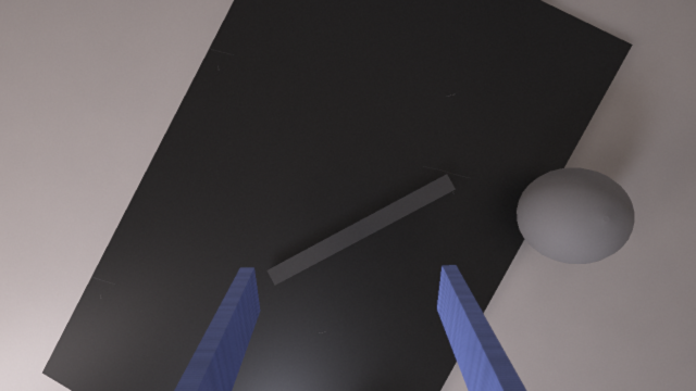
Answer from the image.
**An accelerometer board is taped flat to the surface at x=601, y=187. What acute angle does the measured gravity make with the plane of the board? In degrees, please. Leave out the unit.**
54

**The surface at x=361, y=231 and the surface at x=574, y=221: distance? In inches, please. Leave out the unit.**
4.7

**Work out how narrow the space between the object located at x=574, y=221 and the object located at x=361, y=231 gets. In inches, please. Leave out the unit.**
1.5

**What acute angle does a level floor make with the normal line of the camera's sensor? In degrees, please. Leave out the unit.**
87

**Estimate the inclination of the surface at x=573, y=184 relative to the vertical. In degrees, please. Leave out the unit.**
42

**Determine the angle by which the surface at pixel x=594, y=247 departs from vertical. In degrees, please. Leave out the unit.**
56

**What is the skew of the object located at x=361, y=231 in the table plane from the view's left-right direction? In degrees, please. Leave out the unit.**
28

